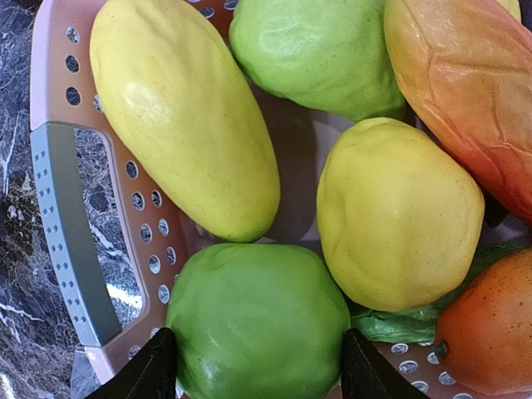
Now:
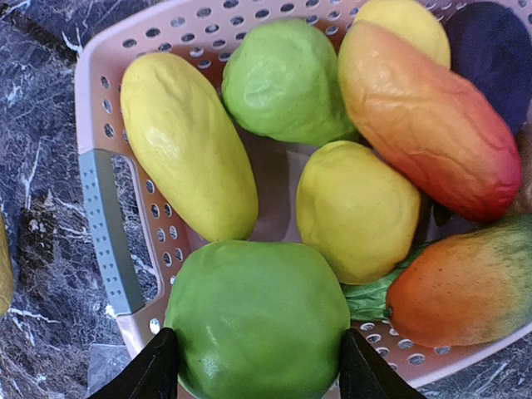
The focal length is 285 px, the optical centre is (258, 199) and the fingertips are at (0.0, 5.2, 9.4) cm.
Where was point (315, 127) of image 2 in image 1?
[354, 92]
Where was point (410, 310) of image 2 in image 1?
[473, 352]
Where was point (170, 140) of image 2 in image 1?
[159, 97]
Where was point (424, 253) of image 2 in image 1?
[495, 276]
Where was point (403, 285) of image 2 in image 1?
[466, 317]
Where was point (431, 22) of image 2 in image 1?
out of view
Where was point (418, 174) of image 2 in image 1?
[493, 174]
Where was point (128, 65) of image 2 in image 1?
[101, 7]
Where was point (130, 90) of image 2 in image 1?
[102, 35]
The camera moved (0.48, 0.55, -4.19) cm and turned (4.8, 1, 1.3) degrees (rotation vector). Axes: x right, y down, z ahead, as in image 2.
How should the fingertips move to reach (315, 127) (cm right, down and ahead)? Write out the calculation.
In image 1: (354, 92)
Lens distortion: too large to triangulate
Depth ≈ 14.0 cm
Right of the camera ≈ 2.9 cm
Down from the camera ≈ -3.7 cm
Offset = (right, down, depth) - fingertips = (2.9, -3.7, 14.0) - (0.0, 5.2, 9.4) = (2.9, -8.9, 4.6) cm
Between the fingers? no
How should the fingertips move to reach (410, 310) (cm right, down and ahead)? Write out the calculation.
In image 1: (473, 352)
Lens distortion: too large to triangulate
Depth ≈ 10.4 cm
Right of the camera ≈ 6.5 cm
Down from the camera ≈ 4.7 cm
Offset = (right, down, depth) - fingertips = (6.5, 4.7, 10.4) - (0.0, 5.2, 9.4) = (6.5, -0.5, 1.0) cm
Between the fingers? no
